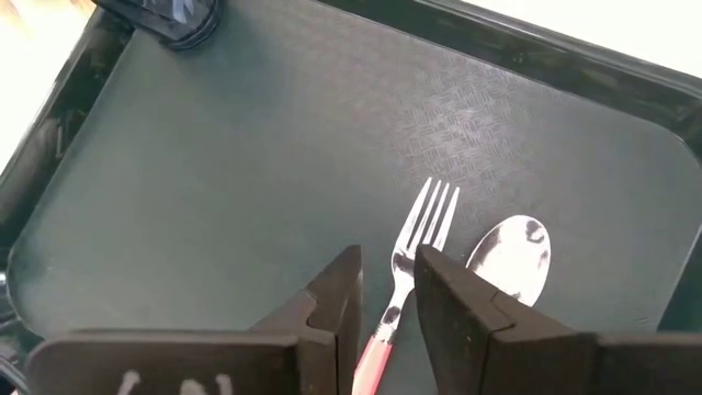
the fork at (422, 224) ahead of fingertips along the gripper's axis - 11 centimetres
L/R of the fork at (422, 224) w.r.t. gripper - Right
